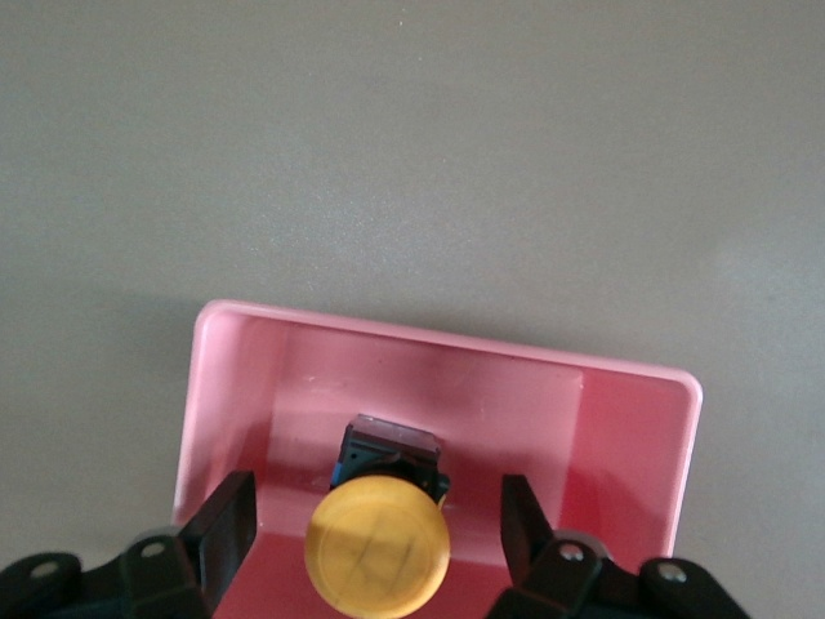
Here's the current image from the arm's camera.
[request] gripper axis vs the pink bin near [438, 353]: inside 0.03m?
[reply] No
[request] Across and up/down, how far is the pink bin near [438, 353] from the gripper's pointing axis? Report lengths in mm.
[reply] 21mm right / 37mm up
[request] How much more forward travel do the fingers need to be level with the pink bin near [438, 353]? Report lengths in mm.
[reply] 48mm
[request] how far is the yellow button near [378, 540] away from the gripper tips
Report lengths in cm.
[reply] 3.5cm
